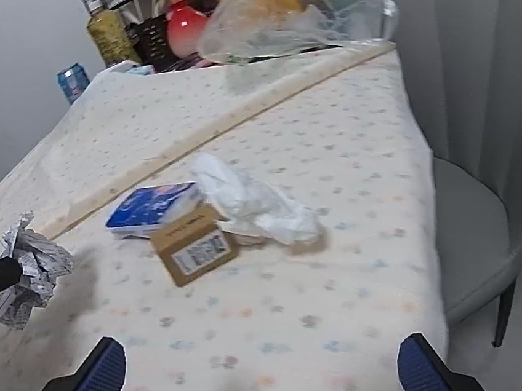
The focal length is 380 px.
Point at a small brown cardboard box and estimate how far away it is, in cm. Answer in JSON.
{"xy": [198, 246], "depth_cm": 23.3}
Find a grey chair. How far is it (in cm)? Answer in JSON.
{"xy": [493, 107], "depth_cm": 54.6}
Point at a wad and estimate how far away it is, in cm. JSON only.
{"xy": [29, 267], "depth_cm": 21.4}
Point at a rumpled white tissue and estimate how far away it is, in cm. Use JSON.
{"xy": [260, 206], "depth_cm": 22.8}
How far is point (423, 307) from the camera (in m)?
0.182
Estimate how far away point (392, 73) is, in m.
0.412
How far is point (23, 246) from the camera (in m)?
0.224
